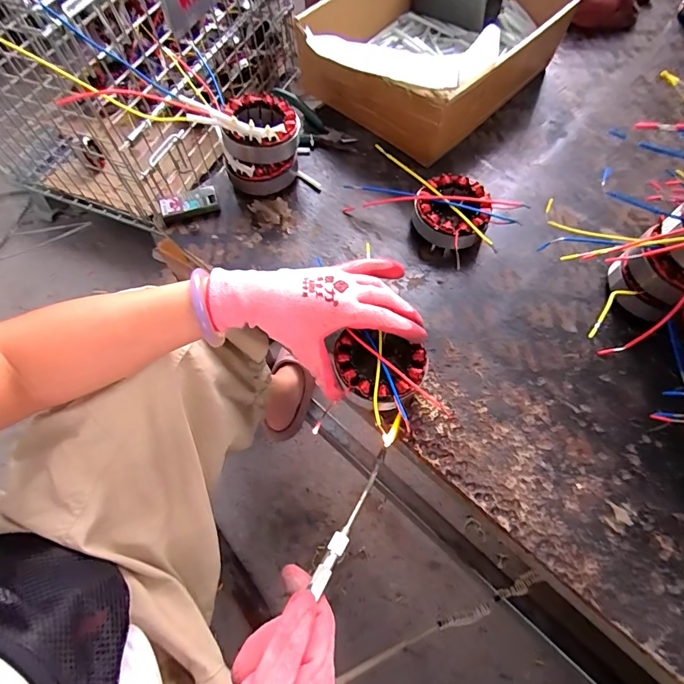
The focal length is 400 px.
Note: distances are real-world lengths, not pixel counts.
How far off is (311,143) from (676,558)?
0.577 meters

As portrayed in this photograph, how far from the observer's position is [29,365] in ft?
1.005

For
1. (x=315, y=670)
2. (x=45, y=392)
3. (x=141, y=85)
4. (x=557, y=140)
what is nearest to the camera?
(x=315, y=670)

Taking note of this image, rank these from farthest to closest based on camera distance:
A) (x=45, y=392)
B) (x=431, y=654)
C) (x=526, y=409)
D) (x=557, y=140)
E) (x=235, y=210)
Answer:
1. (x=431, y=654)
2. (x=557, y=140)
3. (x=235, y=210)
4. (x=526, y=409)
5. (x=45, y=392)

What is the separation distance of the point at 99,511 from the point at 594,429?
460mm

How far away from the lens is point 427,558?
0.819 metres

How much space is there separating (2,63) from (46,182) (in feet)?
1.009

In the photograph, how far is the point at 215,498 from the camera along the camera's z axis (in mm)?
854

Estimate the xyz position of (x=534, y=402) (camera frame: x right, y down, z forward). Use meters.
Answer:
(0.187, 0.059, 0.389)

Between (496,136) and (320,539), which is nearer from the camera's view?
(496,136)

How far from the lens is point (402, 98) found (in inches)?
18.35

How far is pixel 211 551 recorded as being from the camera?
0.424m

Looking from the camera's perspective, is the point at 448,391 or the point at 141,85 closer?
the point at 448,391

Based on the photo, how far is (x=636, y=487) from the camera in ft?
1.161

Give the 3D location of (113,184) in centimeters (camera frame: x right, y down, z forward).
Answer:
(-58.2, -40.1, 102.2)

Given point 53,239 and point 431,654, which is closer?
point 431,654

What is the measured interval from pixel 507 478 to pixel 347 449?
1.453 ft

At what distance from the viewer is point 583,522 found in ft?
1.117

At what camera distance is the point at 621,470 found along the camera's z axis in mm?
360

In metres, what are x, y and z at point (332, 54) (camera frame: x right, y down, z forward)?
(-0.011, -0.306, 0.427)

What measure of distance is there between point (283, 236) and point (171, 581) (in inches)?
14.92

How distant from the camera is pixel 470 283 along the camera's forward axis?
0.448 metres

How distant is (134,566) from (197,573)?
2.74 inches
